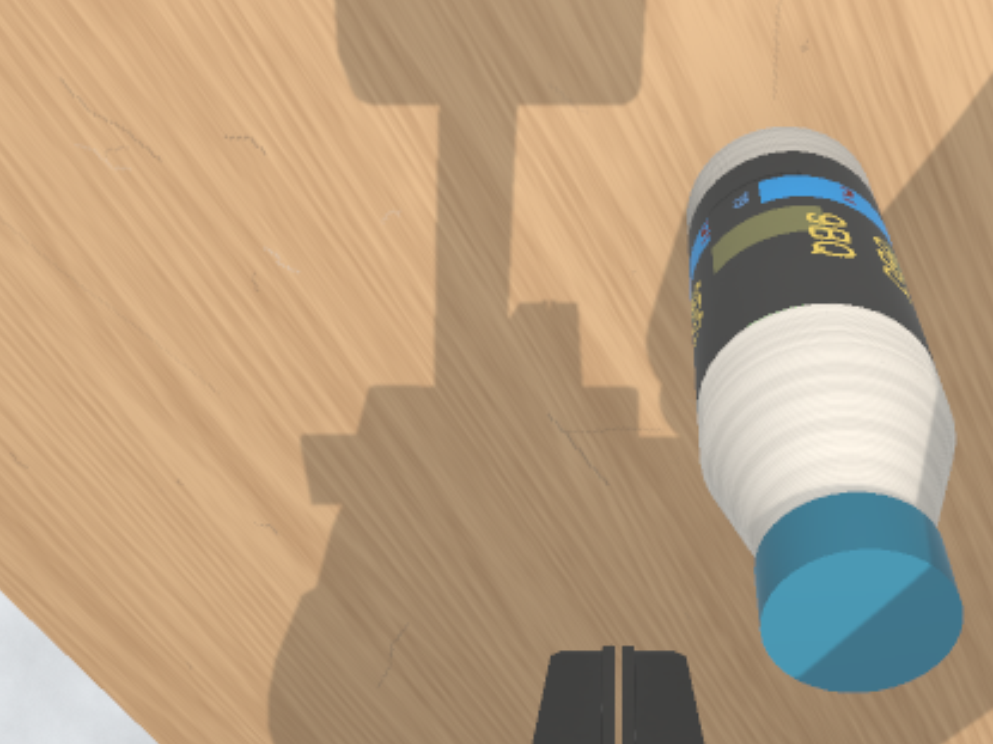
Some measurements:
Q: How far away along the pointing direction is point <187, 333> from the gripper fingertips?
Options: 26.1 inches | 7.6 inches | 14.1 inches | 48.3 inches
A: 7.6 inches
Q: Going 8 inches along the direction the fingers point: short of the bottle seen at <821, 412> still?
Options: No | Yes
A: No
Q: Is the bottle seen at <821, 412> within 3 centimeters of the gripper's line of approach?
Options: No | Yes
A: No
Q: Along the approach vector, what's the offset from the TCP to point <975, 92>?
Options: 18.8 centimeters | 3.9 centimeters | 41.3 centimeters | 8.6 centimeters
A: 18.8 centimeters
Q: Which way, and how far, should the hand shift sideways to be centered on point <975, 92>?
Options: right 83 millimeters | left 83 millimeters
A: right 83 millimeters
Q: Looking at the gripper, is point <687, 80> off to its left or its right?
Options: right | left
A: right
